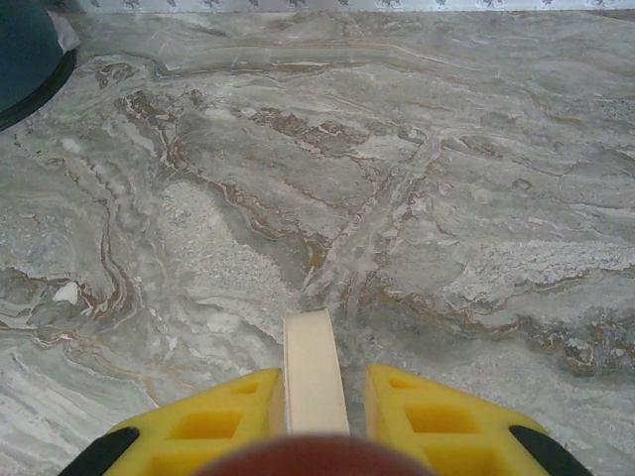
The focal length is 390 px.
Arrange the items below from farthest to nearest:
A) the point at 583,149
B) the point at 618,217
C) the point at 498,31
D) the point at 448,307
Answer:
the point at 498,31, the point at 583,149, the point at 618,217, the point at 448,307

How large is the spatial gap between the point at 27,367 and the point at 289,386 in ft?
0.76

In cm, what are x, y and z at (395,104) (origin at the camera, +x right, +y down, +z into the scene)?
(7.6, -13.2, 38.2)

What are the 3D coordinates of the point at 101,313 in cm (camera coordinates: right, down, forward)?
(-16.4, 5.7, 29.1)

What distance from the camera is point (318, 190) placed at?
0.33 meters

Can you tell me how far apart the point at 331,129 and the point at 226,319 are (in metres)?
0.20

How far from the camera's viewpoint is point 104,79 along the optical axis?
456mm

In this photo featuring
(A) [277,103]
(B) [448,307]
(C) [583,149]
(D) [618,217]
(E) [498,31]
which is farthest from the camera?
(E) [498,31]

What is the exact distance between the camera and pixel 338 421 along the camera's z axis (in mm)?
146

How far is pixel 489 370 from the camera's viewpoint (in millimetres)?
243

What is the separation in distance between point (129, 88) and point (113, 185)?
0.487ft

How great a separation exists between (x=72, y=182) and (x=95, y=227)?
0.07 meters

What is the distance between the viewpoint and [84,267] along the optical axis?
31.5cm

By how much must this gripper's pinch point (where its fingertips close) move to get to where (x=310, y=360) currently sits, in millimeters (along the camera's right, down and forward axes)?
(-5, 16, 70)

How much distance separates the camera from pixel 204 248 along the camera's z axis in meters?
0.31

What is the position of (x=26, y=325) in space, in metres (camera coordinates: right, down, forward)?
(-0.223, 0.067, 0.292)

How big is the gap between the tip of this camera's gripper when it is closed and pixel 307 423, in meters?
0.06

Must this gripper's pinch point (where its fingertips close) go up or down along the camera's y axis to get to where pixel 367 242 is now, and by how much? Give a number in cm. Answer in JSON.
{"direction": "up", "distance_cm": 3.2}

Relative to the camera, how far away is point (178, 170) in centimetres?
36.4

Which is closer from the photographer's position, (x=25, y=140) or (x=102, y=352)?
(x=102, y=352)

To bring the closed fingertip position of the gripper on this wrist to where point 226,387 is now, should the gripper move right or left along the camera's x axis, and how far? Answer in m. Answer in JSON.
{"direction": "left", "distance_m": 0.020}

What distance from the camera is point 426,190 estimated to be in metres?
0.32

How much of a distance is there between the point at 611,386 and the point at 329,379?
189mm

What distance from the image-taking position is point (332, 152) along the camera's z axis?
1.167 feet

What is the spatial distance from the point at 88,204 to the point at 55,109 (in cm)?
16.7

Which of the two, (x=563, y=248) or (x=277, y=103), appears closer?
(x=563, y=248)
